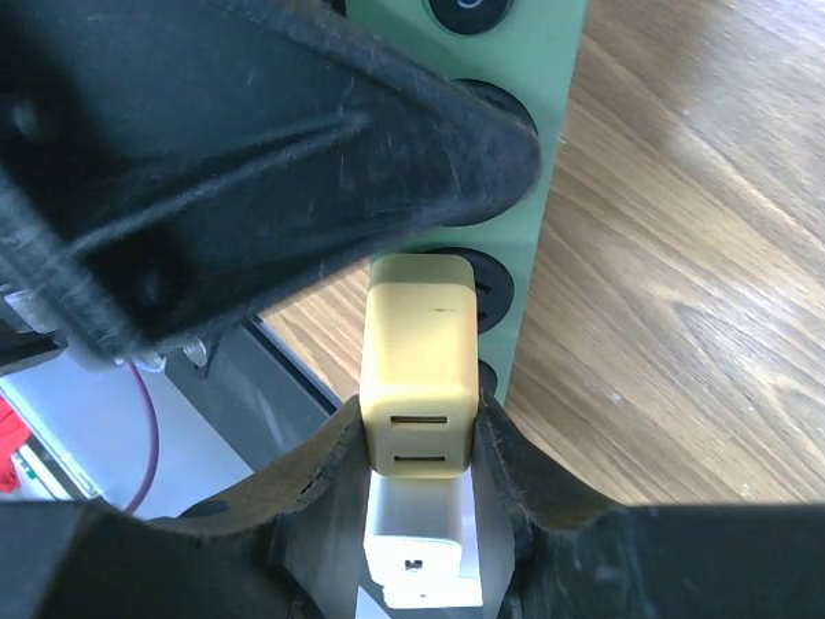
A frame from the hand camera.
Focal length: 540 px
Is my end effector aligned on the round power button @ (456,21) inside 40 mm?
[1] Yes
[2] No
[2]
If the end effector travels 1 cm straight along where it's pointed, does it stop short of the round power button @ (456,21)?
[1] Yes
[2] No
[1]
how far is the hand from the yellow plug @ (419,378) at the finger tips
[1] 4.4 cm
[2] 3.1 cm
[2]
